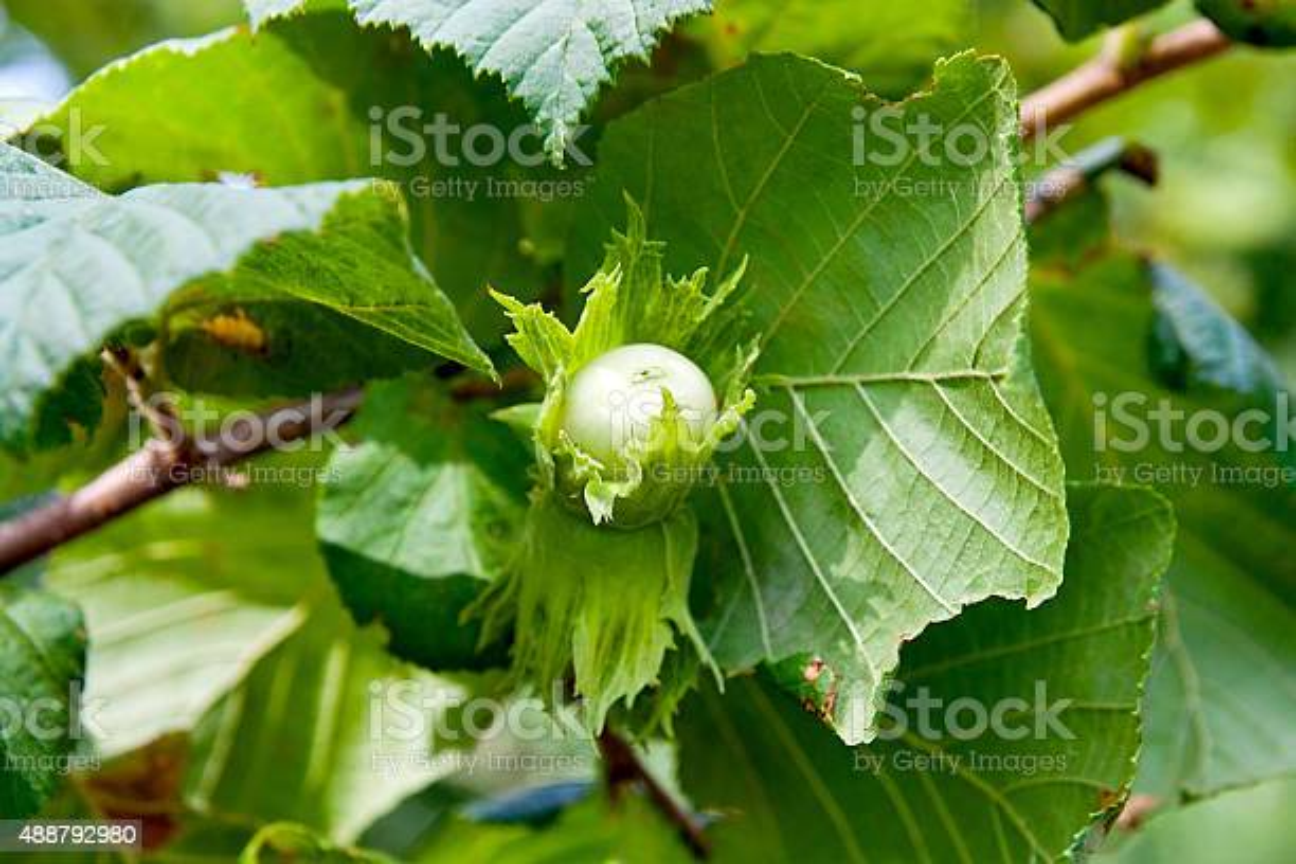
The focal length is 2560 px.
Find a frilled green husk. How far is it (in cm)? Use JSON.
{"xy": [619, 509], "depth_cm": 27.5}
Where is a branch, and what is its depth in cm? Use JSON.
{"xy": [1119, 75], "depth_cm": 36.7}
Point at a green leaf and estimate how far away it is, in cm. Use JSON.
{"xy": [852, 361], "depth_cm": 29.0}
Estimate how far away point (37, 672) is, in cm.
31.6
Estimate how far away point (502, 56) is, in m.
0.280
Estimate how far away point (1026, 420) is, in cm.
27.3
